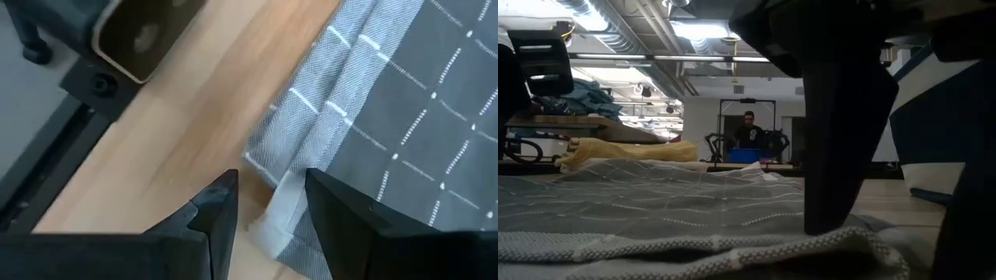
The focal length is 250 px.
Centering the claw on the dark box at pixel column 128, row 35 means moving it 42 mm to the left and 58 mm up.
